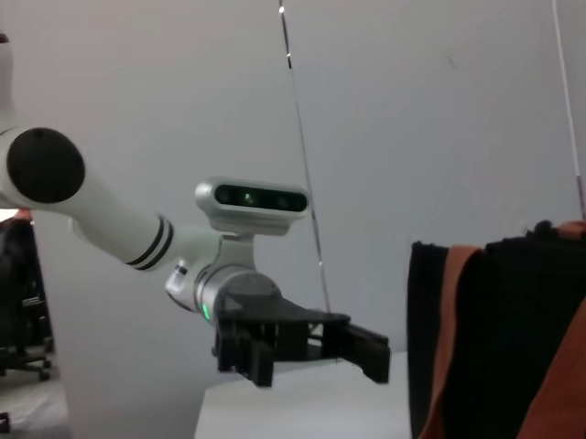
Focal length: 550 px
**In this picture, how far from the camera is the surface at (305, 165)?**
814 millimetres

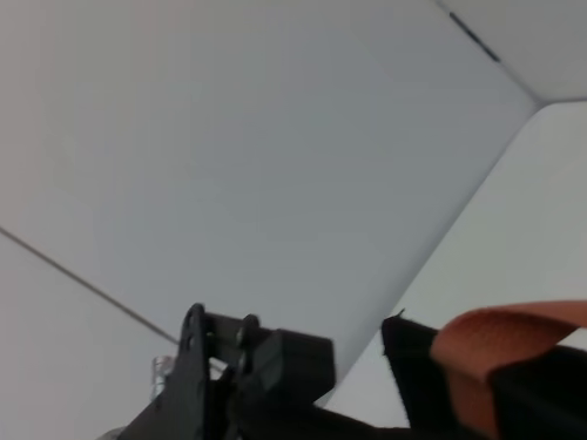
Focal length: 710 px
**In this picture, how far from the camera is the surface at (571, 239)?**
538 millimetres

